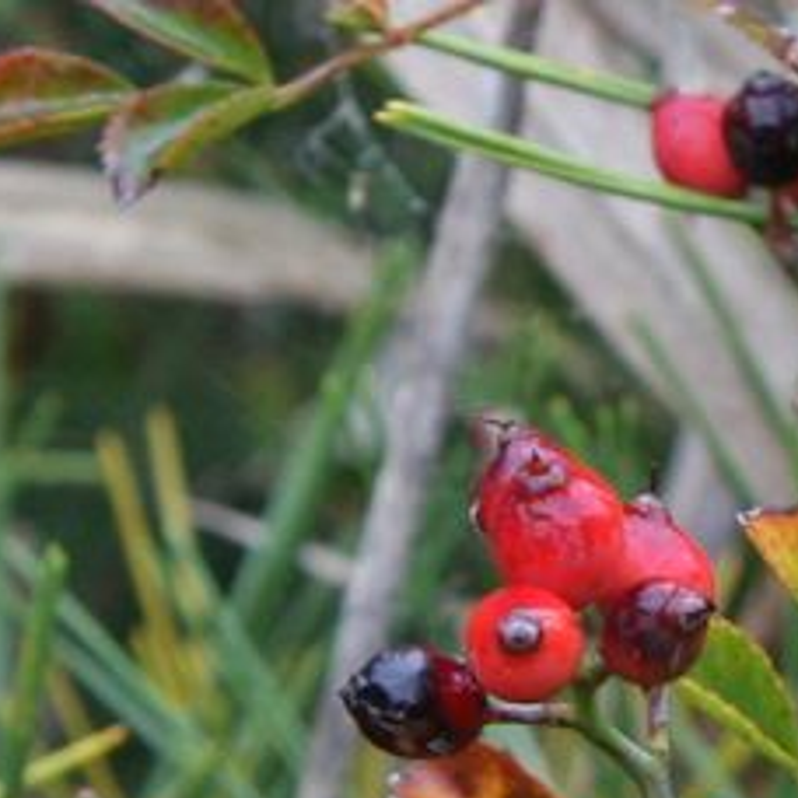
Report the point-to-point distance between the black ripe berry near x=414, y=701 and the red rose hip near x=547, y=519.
0.6 in
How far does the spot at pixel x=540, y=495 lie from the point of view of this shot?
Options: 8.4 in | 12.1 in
12.1 in
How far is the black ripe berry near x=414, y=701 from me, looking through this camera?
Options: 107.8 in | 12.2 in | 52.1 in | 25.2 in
12.2 in
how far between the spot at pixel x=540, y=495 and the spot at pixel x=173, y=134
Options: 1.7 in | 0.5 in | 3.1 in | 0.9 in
3.1 in
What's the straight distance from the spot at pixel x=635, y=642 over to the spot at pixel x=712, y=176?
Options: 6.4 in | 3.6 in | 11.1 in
3.6 in
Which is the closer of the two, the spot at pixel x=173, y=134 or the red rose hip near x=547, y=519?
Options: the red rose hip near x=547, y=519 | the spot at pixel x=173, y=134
the red rose hip near x=547, y=519
